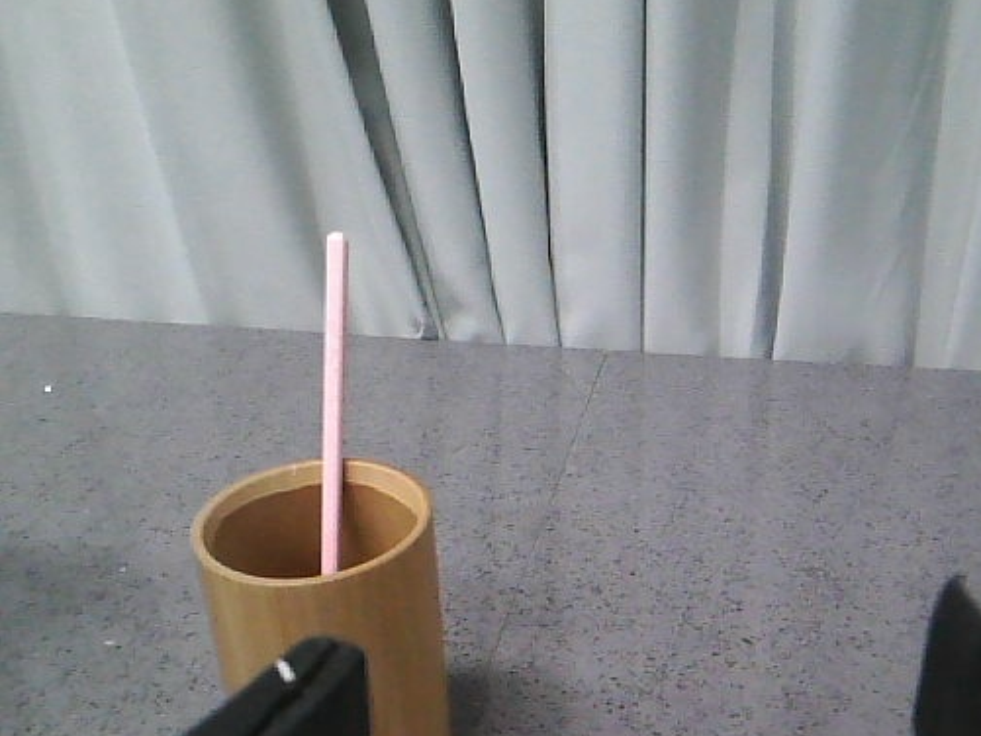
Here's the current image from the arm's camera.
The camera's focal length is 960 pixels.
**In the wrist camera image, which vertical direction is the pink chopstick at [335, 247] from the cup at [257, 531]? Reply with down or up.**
up

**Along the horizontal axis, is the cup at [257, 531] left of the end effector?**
yes

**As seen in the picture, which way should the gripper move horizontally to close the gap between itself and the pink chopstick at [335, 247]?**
left

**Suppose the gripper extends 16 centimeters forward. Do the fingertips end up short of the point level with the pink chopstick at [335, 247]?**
yes

